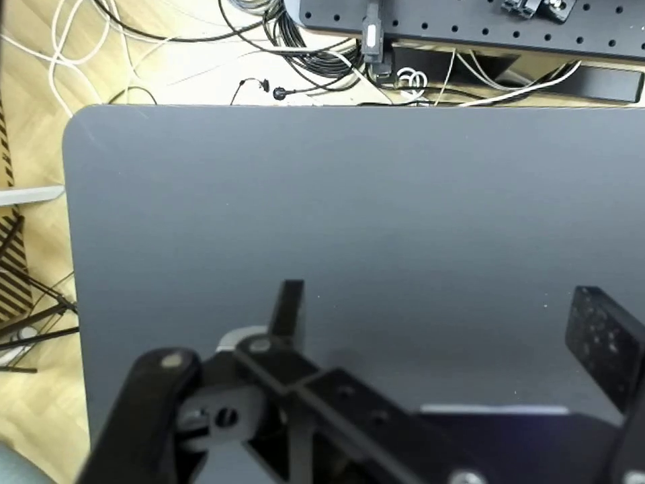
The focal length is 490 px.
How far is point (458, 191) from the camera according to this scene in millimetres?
541

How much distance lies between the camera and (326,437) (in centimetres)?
8.9

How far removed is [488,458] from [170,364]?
6.6 cm

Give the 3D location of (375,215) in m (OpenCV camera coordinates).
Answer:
(0.062, -0.031, 0.565)

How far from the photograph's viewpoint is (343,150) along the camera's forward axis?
558mm

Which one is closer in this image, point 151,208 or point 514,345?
point 514,345

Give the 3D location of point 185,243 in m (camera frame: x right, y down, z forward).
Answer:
(-0.169, 0.002, 0.620)

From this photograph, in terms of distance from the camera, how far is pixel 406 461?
0.236ft

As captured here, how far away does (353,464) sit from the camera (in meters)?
0.082

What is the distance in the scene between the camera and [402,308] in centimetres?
57.8

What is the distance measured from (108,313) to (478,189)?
492 mm

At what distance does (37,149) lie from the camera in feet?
5.961

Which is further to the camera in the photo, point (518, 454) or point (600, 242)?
point (600, 242)

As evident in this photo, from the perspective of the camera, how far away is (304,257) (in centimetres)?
59.2

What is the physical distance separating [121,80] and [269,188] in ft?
4.454

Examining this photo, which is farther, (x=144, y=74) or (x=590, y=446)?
(x=144, y=74)

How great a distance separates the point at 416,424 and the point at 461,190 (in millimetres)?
486

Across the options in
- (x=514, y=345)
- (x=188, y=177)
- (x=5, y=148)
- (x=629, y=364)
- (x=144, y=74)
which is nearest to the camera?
(x=629, y=364)

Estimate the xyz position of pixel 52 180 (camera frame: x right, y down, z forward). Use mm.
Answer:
(-969, -221, 1827)

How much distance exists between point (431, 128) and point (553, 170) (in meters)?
0.138

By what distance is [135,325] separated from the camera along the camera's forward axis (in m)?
0.656

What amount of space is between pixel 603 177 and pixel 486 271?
6.14 inches

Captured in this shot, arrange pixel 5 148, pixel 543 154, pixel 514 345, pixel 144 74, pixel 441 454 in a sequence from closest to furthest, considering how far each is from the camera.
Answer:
pixel 441 454 → pixel 543 154 → pixel 514 345 → pixel 144 74 → pixel 5 148
